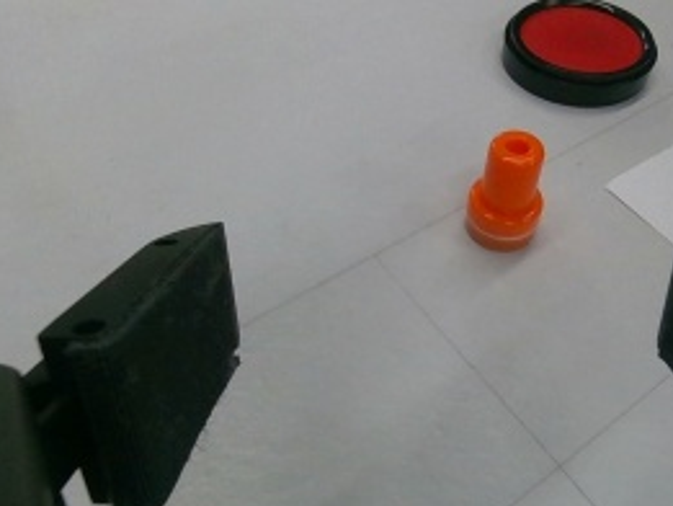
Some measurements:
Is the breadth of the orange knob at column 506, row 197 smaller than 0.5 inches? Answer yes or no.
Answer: No
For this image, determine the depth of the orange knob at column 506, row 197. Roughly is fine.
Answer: 7 inches
